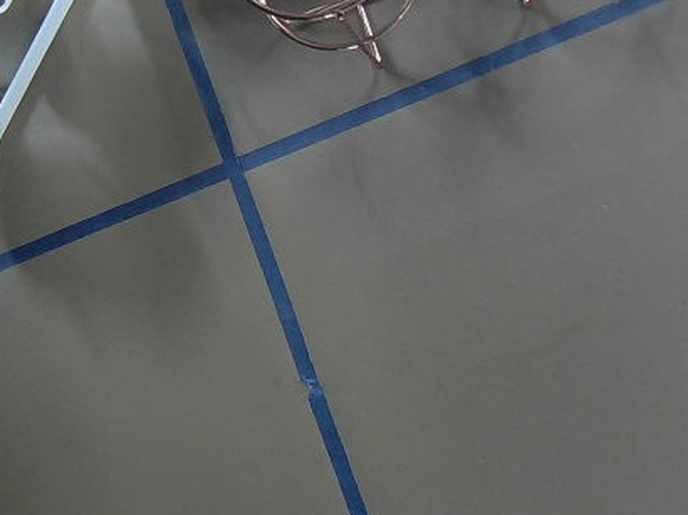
- range to the spot at 661,121: 40.8 centimetres.
- closer to camera (the spot at 42,59 vs the spot at 675,208): The spot at 675,208.
- the spot at 401,205 to the spot at 448,192 dist: 2.7 centimetres.
